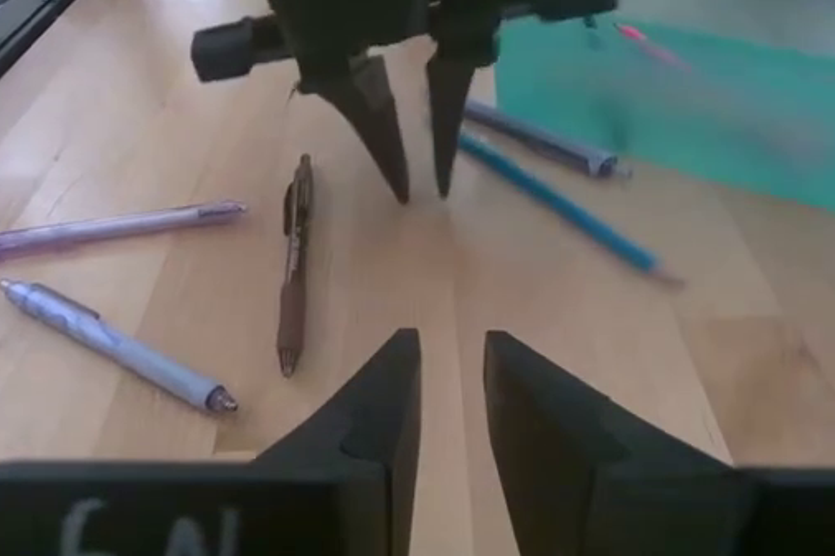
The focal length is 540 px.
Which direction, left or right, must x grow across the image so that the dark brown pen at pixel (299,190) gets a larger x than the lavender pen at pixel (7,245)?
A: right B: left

A

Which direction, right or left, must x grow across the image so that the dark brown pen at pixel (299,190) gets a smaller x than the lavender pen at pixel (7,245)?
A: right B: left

B

